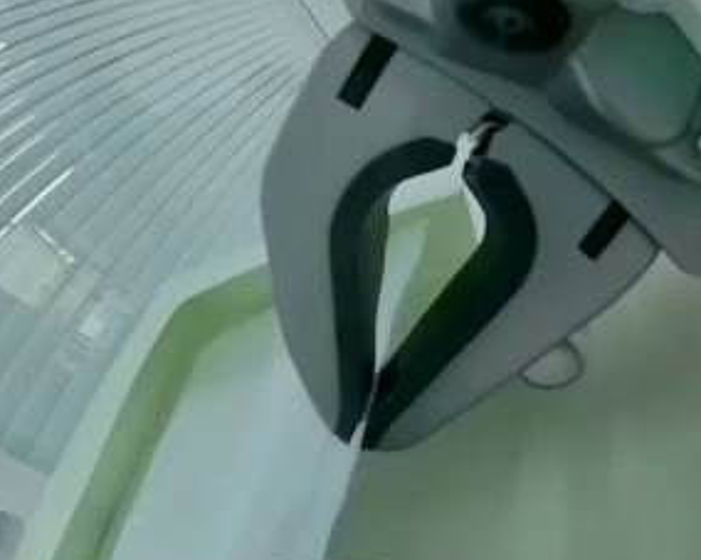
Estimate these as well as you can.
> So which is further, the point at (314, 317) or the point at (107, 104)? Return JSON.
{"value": "point at (107, 104)"}
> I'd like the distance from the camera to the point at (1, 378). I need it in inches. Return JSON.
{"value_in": 6.7}
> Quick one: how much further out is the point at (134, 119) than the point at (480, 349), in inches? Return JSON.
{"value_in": 8.7}
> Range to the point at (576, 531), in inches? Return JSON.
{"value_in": 3.8}
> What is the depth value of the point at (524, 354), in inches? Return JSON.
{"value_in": 4.4}
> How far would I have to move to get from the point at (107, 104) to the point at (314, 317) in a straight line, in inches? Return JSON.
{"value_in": 13.4}
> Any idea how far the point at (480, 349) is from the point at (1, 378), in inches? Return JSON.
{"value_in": 10.5}
